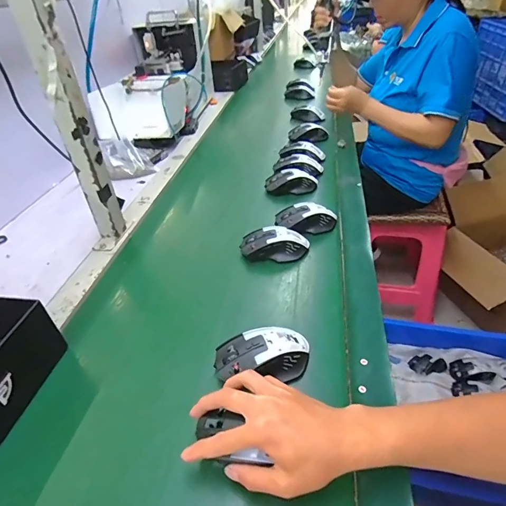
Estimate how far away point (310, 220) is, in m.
0.661
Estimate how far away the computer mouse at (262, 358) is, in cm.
44.0
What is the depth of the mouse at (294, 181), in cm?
80.9
